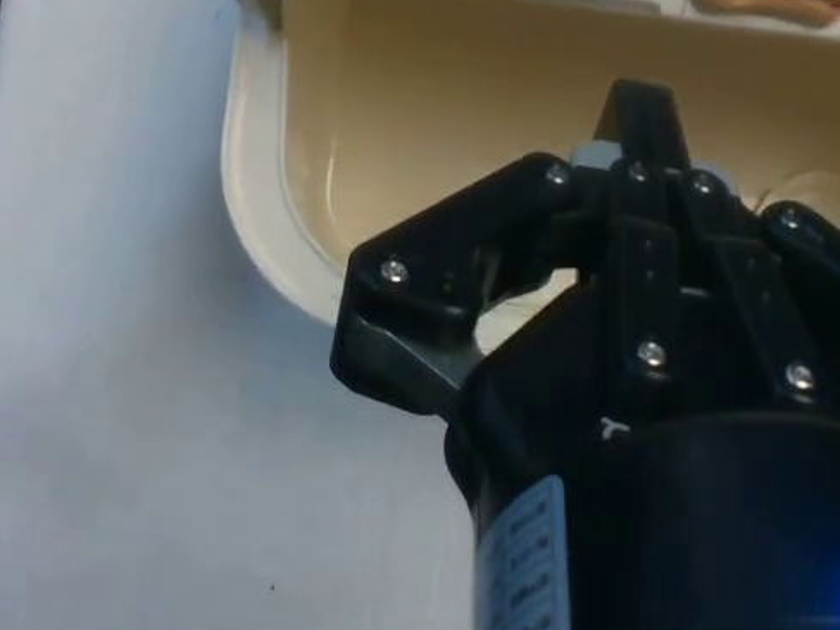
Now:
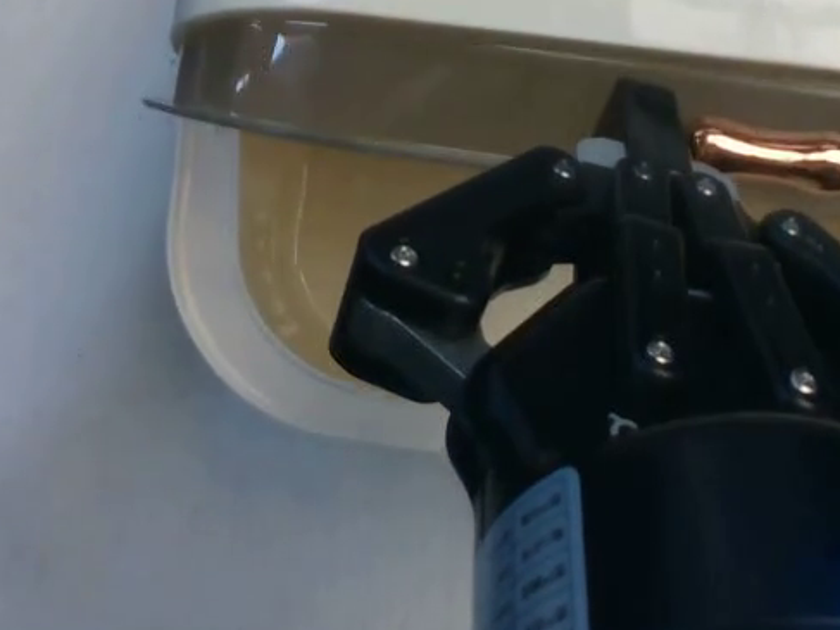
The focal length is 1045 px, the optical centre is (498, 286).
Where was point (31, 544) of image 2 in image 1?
[80, 459]
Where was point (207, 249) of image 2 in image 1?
[258, 164]
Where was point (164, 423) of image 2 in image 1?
[205, 349]
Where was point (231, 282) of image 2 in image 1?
[279, 194]
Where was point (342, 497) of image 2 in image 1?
[369, 420]
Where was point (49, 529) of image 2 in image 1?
[96, 445]
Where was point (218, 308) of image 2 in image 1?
[267, 217]
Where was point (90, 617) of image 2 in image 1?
[133, 528]
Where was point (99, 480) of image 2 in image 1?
[144, 401]
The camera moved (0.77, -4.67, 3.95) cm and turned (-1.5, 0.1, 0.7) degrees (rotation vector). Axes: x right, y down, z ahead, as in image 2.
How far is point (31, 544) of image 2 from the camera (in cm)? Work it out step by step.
In image 1: (80, 459)
Lens distortion: small
With the camera's turn undone = (80, 459) rotated by (1.5, -0.1, -0.7) degrees = (82, 436)
Parallax in y = 436 - 544 = -108 px
Pixels from centre = 436 - 286 = 150 px
Depth = (focal length * move down - pixels from centre * move ahead) / parallax = (1045 * (-4.67) - 150 * 3.95) / (-108) = (-4880.15 - 592.5) / (-108) = -5472.65 / (-108) = 50.7 cm
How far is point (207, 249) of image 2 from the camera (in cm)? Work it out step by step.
In image 1: (258, 164)
Lens distortion: small
With the camera's turn undone = (258, 164) rotated by (1.5, -0.1, -0.7) degrees = (254, 139)
Parallax in y = 139 - 249 = -110 px
Pixels from centre = 139 - 286 = -147 px
Depth = (focal length * move down - pixels from centre * move ahead) / parallax = (1045 * (-4.67) - (-147) * 3.95) / (-110) = (-4880.15 - (-580.65)) / (-110) = -4299.5 / (-110) = 39.1 cm
